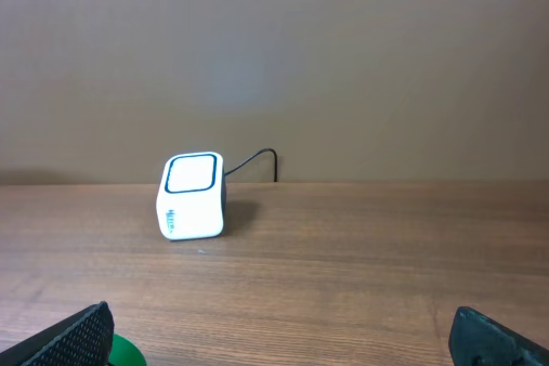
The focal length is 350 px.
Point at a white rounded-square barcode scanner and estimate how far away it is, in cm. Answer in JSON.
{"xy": [192, 194], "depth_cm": 48.3}
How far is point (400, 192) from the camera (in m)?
0.57
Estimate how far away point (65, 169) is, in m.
0.73
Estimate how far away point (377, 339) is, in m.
0.31
